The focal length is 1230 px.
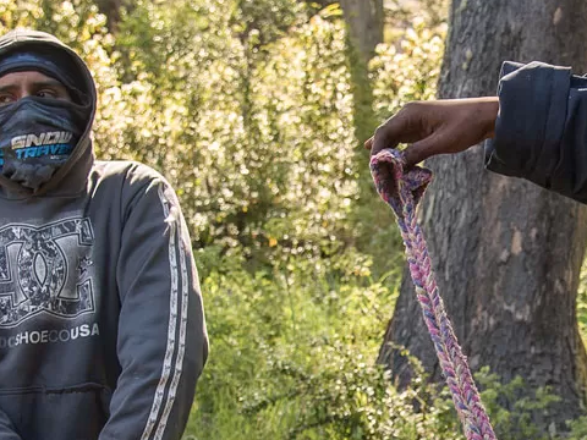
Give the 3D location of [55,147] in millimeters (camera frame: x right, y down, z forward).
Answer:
(-631, -193, 3427)

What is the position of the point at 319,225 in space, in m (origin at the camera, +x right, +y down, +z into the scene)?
(0.22, 0.05, 10.07)

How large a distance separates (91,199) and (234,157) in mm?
7092

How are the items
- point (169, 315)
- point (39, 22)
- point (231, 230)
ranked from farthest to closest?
point (39, 22), point (231, 230), point (169, 315)

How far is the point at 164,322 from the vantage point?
3.18 m

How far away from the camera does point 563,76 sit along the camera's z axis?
2556mm

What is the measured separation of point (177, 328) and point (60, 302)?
12.8 inches

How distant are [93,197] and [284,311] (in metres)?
4.57

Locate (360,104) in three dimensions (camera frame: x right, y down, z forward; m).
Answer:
(0.72, -1.23, 13.23)

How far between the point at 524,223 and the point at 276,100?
544 cm

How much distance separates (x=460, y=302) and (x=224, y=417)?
132 centimetres

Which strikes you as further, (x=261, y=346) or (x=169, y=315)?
(x=261, y=346)

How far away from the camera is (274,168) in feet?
34.4

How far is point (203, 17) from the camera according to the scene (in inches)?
611

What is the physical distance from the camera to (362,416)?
5527mm

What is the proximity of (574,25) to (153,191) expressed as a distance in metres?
3.16

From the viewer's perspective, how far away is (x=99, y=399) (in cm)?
326

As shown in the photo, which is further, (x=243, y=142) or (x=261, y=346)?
(x=243, y=142)

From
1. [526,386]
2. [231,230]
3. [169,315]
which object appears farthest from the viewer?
[231,230]

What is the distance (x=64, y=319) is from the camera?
327cm

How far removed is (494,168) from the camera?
2641mm

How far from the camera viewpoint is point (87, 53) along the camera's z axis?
10.3 meters
